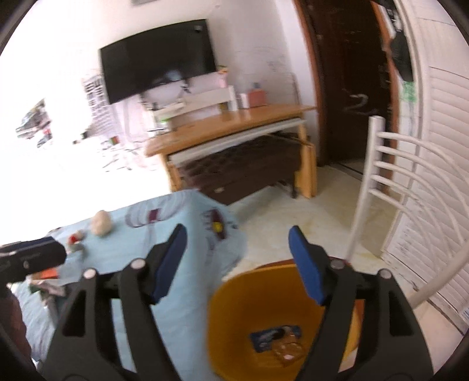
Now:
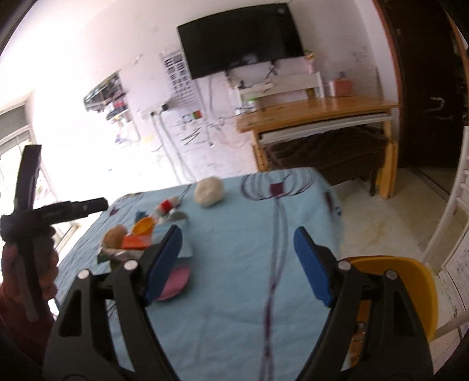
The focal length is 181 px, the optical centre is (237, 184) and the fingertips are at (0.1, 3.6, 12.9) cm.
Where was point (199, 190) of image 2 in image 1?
[94, 223]
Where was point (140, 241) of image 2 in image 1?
[53, 271]
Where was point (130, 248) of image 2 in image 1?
[47, 278]
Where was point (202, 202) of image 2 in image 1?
[97, 233]
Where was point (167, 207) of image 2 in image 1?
[74, 240]
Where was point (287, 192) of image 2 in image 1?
[160, 218]
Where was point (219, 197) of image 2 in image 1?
[108, 227]
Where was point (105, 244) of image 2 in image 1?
[32, 276]
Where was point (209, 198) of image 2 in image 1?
[101, 230]
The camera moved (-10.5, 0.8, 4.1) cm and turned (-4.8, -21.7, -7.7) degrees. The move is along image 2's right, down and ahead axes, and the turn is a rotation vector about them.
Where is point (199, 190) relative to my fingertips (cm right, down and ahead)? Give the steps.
Match in image 1: (94, 223)
Lens distortion: too large to triangulate
Depth ~ 32.5 cm
Right of the camera ~ -7.0 cm
Down from the camera ~ 1.1 cm
Offset = (right, down, depth) - fingertips = (-7.0, 1.1, 32.5) - (0.1, 3.6, 12.9) = (-7.1, -2.5, 19.6) cm
Would the fingertips close on that exact spot? no
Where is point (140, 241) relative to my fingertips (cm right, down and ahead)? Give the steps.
Match in image 1: (53, 271)
Lens distortion: too large to triangulate
Depth ~ 22.2 cm
Right of the camera ~ -13.8 cm
Down from the camera ~ 8.2 cm
Offset = (right, down, depth) - fingertips = (-13.8, 8.2, 22.2) - (0.1, 3.6, 12.9) = (-13.9, 4.6, 9.3) cm
Would the fingertips close on that exact spot? no
